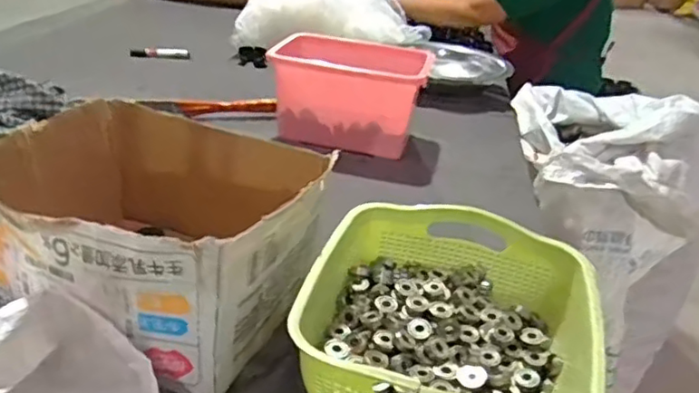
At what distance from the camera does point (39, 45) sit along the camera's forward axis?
1.407m

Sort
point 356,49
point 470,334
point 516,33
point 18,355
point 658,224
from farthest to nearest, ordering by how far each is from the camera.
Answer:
point 516,33 > point 356,49 > point 658,224 > point 470,334 > point 18,355

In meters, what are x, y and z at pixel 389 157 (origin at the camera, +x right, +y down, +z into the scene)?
(0.069, -0.069, 1.086)

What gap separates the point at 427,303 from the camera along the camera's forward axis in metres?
0.600

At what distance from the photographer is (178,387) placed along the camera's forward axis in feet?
1.635

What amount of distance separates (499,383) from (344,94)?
0.609 meters

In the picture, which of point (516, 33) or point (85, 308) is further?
point (516, 33)

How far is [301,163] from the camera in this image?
2.173 feet

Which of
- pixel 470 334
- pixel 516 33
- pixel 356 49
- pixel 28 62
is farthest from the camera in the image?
pixel 516 33

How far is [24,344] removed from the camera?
0.434 m

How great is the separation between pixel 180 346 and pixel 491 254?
0.332m

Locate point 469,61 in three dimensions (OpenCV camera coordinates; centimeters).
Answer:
(29.4, -33.4, 154.8)

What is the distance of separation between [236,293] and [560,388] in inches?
11.92

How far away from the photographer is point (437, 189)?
3.243 ft

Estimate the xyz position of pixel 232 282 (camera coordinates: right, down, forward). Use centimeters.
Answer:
(-9.1, 6.8, 47.3)

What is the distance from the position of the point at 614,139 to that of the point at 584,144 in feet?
0.201

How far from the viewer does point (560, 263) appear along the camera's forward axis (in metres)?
0.615

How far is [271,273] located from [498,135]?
2.676ft

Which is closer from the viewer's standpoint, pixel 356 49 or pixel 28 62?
pixel 356 49

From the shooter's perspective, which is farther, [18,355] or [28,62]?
[28,62]

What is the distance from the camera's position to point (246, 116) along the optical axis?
3.698 feet

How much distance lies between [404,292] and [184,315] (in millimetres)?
232

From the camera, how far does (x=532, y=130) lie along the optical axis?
4.693 feet
